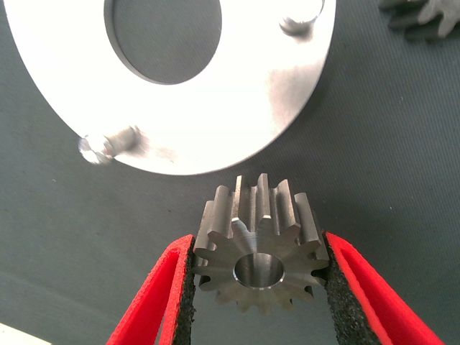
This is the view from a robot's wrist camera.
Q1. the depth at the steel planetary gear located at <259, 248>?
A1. 0.080 metres, roughly.

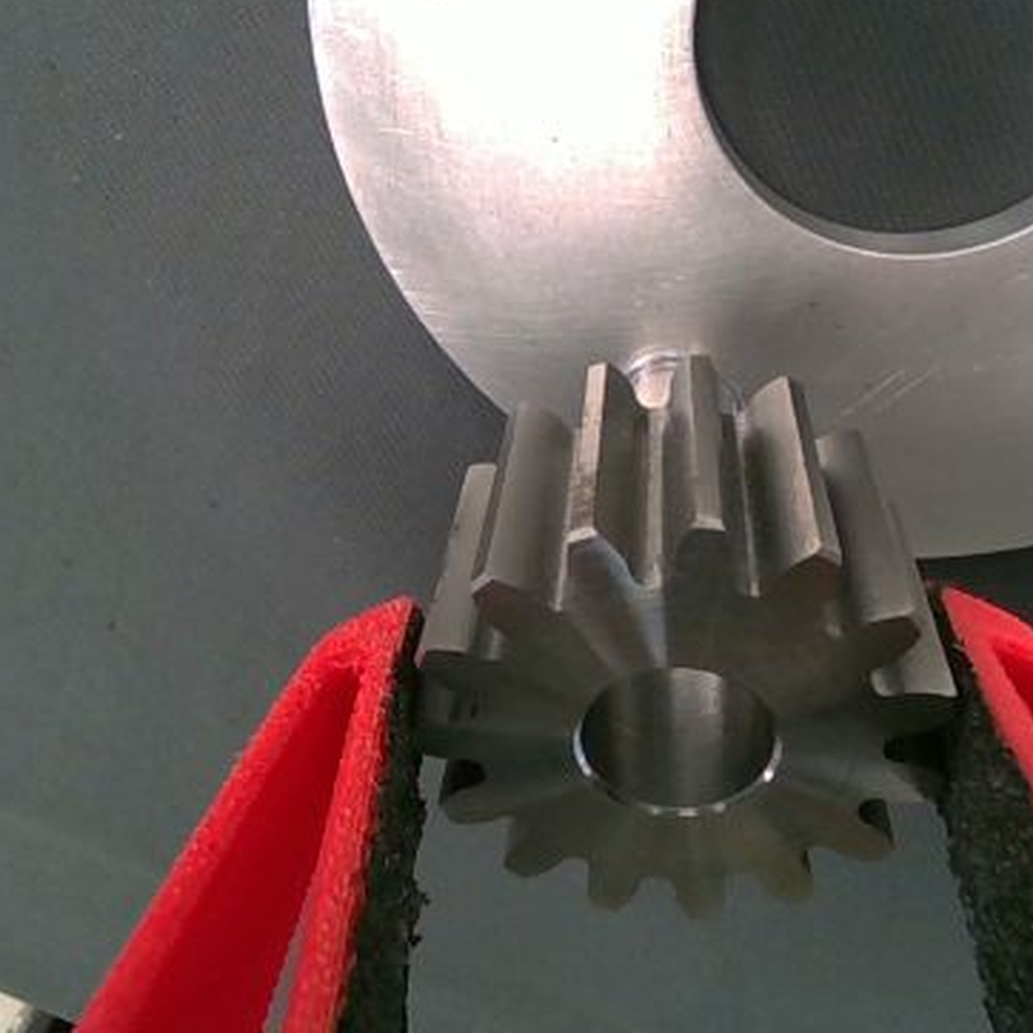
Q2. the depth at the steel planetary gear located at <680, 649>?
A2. 0.080 metres, roughly.

